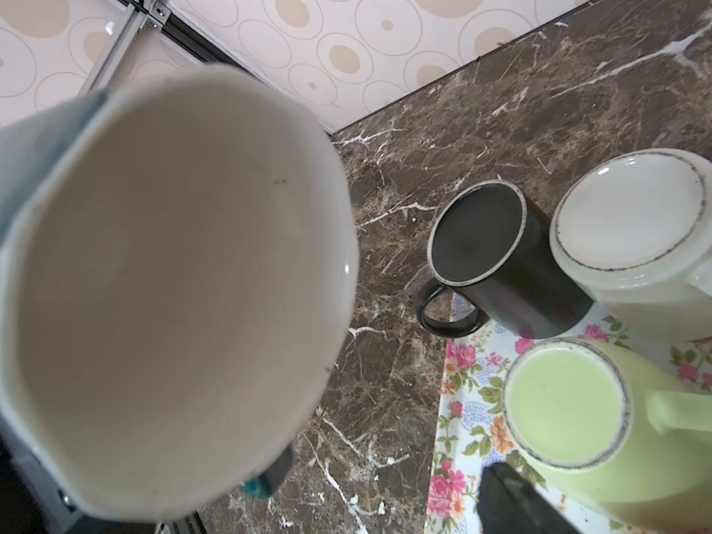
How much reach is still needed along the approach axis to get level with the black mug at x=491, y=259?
6.6 inches

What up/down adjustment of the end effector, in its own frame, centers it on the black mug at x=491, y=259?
1.0 inches down

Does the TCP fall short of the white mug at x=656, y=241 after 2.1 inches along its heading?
yes

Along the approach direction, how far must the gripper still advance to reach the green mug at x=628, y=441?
2.1 inches

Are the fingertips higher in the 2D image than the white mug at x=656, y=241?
no

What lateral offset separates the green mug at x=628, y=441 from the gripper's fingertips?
5.0 inches to the right

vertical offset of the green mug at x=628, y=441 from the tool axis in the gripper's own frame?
1.8 inches down

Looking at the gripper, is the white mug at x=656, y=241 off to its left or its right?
right

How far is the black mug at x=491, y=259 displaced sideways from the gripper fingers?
4.4 inches to the right

